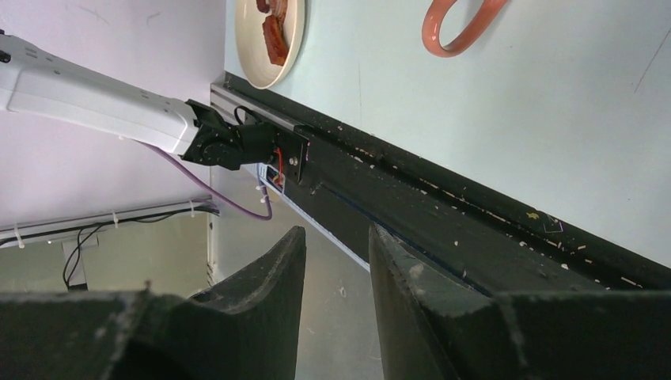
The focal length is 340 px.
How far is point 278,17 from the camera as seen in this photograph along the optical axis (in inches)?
19.17

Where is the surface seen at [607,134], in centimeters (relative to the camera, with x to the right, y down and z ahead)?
(17.6, -3.7, 22.0)

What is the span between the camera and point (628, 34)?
0.205 m

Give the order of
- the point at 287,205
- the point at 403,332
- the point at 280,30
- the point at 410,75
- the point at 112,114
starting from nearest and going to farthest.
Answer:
the point at 403,332 → the point at 410,75 → the point at 112,114 → the point at 280,30 → the point at 287,205

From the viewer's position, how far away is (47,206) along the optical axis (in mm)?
674

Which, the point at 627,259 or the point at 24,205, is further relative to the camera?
the point at 24,205

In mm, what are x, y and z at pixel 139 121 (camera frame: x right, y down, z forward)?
(-235, -83, 399)

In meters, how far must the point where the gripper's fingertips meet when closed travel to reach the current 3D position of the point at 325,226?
0.334

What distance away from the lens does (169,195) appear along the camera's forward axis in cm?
81.7

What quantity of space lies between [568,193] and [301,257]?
0.720ft

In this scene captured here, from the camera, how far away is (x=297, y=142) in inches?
19.57

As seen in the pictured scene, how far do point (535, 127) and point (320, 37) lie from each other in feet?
0.967

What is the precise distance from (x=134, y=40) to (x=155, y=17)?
0.204 feet

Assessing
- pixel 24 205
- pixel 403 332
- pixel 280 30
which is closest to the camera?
pixel 403 332

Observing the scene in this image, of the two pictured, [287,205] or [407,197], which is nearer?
[407,197]

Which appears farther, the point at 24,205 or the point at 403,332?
the point at 24,205

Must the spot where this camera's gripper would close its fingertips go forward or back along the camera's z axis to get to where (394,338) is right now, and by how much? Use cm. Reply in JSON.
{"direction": "back", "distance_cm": 7.0}

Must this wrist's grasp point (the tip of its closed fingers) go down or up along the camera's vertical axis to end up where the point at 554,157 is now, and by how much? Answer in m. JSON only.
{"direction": "up", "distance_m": 0.042}

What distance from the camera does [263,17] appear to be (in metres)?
0.533

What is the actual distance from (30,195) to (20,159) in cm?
7.4

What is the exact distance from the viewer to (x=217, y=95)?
0.751 metres

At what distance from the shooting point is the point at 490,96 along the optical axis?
278 millimetres

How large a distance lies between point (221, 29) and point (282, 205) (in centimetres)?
43.6

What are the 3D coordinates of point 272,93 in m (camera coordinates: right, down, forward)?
(-0.111, -0.167, 0.575)

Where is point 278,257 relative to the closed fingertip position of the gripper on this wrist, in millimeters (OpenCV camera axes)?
(-17, 3, -48)

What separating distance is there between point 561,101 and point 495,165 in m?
0.067

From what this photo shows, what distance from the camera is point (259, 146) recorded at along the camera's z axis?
52.9 centimetres
